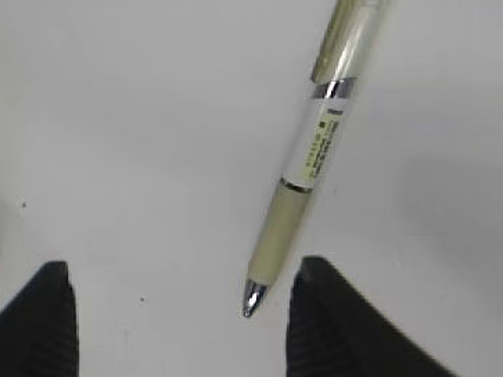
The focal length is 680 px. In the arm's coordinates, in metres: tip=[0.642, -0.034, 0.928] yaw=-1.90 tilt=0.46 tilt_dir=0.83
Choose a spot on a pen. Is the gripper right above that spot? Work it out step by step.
Pen: pixel (326, 112)
Spot straight below the gripper: (318, 131)
Gap right in the image ~ 0.002 m
Gap up in the image ~ 0.006 m
Image right, in the arm's axes = (cos(yaw), sin(yaw)) = (cos(-1.90), sin(-1.90)) = (-0.323, -0.946)
Image up, in the arm's axes = (-sin(yaw), cos(yaw)) = (0.946, -0.323)
Move = gap right * image right + gap up * image up = 0.002 * (-0.323, -0.946) + 0.006 * (0.946, -0.323) = (0.005, -0.004) m
Goal = tip + move = (0.642, -0.034) + (0.005, -0.004) = (0.647, -0.038) m
Length of the move = sqrt(0.005**2 + (-0.004)**2) = 0.006 m
Lined up (within 0.02 m)? 0.006 < 0.02, so yes
